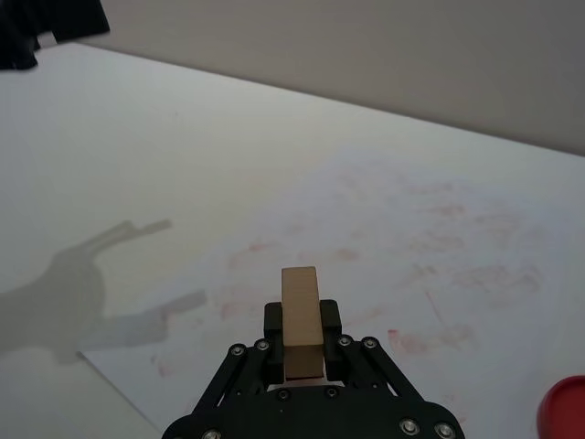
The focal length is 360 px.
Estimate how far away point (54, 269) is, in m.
0.25
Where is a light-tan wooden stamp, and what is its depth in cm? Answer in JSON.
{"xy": [301, 311], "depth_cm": 16.8}
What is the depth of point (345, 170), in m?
0.34
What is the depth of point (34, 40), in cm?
12.0
